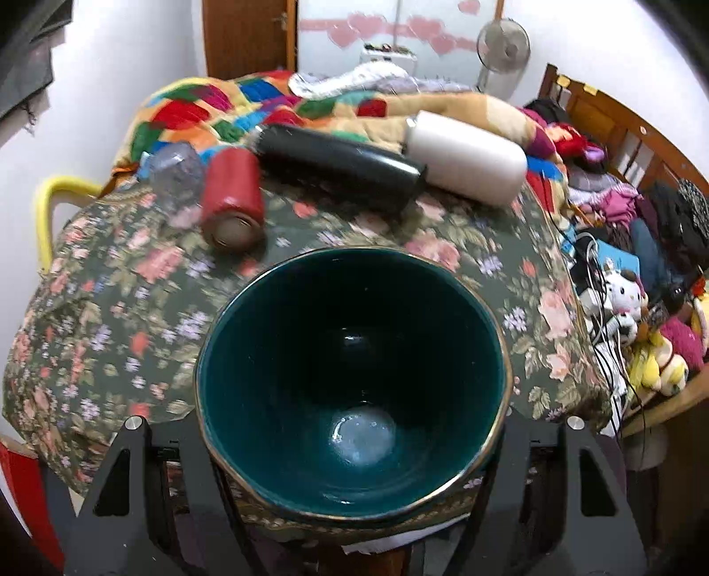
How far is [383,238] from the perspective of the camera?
24.3 centimetres

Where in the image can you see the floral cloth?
[111,310]

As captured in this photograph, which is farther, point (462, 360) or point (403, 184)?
point (403, 184)

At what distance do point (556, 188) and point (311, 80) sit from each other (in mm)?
837

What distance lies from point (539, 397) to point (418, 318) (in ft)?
0.499

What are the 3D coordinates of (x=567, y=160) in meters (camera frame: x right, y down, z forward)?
(0.767, -0.453, 0.680)

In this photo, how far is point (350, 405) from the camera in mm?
127

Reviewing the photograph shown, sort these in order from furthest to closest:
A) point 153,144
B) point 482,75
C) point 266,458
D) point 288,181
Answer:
point 482,75, point 153,144, point 288,181, point 266,458

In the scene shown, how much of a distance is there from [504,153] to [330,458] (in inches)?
11.47

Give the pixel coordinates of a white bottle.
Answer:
(465, 155)

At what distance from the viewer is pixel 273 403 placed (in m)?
0.097

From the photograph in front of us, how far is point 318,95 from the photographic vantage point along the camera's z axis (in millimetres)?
680

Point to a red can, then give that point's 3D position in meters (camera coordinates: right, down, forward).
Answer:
[233, 200], at (-0.094, -0.066, 0.189)

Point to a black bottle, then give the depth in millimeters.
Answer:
(337, 166), 229 millimeters

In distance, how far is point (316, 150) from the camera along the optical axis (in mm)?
234

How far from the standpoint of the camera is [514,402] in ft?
0.533

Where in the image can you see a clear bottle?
[174,174]

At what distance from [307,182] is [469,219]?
6.81 inches

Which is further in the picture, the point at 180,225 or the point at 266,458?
the point at 180,225

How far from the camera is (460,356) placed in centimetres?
8.9

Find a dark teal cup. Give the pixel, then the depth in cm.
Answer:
(355, 381), 12.8 cm

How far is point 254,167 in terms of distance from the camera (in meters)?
0.233

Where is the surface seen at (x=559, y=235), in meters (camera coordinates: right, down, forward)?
(0.535, -0.132, 0.562)
